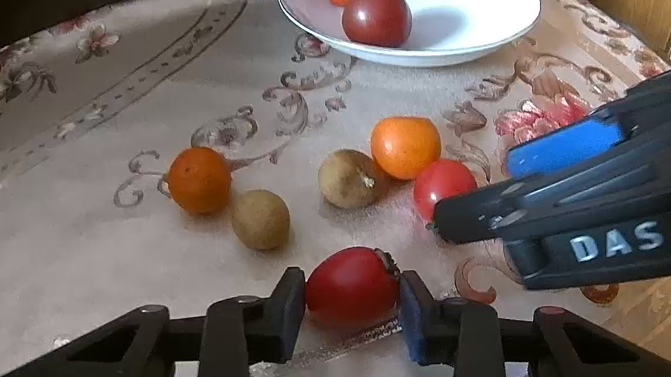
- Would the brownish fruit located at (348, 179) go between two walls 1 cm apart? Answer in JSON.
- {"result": false}
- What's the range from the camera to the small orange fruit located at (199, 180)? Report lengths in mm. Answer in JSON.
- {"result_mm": 188}
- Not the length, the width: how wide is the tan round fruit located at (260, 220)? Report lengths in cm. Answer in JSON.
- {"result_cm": 2.6}
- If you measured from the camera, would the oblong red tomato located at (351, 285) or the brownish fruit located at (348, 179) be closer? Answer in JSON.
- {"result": "oblong red tomato"}
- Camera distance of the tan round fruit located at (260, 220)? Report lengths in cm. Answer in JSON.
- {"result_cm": 17.7}
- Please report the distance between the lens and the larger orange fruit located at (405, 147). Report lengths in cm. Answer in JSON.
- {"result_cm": 19.5}
